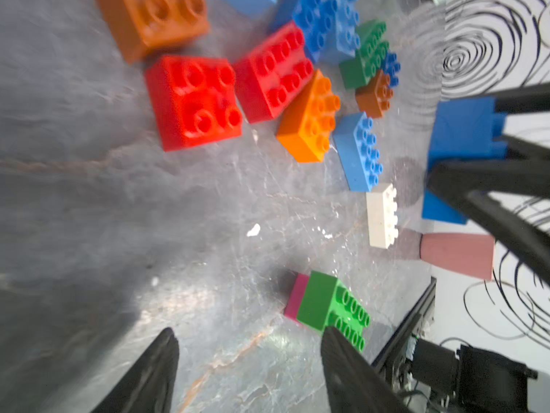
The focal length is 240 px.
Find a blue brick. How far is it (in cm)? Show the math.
Location: (354, 139)
Edges: (349, 115), (366, 191)
Span in pixels = √((366 − 349)² + (191 − 115)²) = 78 px
True span ≈ 6.9 cm
Distance from the camera = focal length × true span / span in pixels = 240 × 6.9 / 78 = 21.2 cm
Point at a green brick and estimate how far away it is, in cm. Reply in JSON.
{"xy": [329, 307], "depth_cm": 14.6}
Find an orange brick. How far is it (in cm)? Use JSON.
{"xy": [307, 124], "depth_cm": 15.2}
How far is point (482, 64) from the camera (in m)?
0.575
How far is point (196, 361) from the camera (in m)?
0.126
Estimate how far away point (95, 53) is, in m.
0.089
